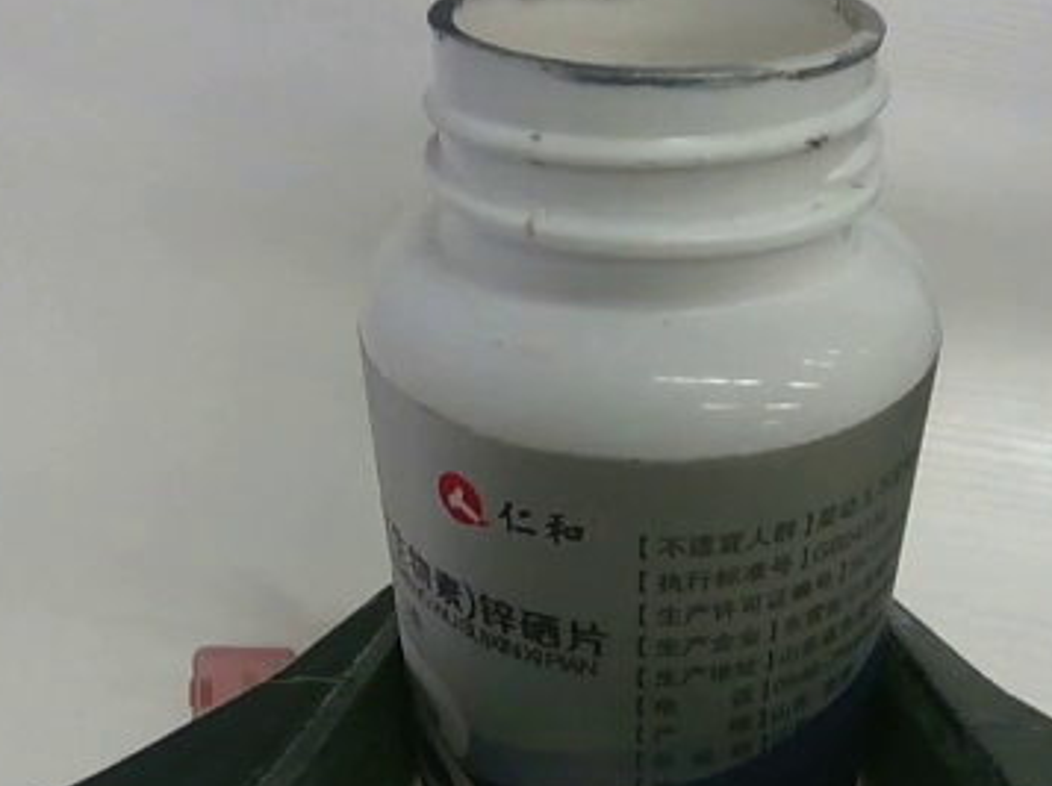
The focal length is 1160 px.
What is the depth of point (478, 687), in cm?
9.9
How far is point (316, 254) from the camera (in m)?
0.414
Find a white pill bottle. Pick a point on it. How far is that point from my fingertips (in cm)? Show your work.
Where the fingertips would meet: at (638, 621), depth ~ 14.9 cm
White pill bottle: at (646, 501), depth ~ 8.3 cm
Forward = object depth - fingertip depth = 8.3 - 14.9 = -6.6 cm
Right of the fingertips ~ 0.0 cm
Down from the fingertips ~ -1.7 cm
Total distance = sqrt(forward**2 + right**2 + down**2) = sqrt((-6.6)**2 + 0.0**2 + (-1.7)**2) = 6.8 cm
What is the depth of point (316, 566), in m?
0.390
